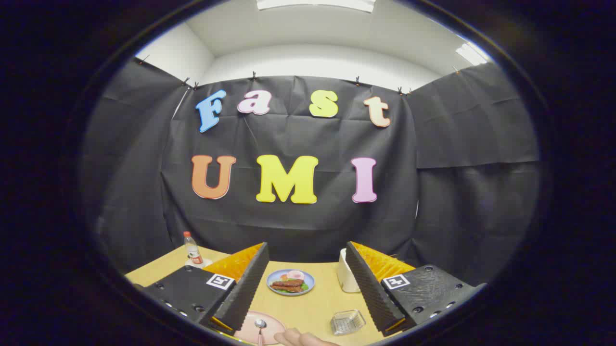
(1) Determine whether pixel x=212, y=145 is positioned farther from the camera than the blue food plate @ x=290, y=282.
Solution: yes
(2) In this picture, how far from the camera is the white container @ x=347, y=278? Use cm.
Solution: 43.1 centimeters
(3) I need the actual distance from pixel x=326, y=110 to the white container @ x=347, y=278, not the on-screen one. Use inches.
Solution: 40.1 inches
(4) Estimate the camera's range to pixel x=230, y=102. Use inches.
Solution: 32.8 inches
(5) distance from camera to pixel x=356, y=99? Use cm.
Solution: 93.7 centimeters
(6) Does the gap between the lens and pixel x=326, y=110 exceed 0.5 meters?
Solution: yes
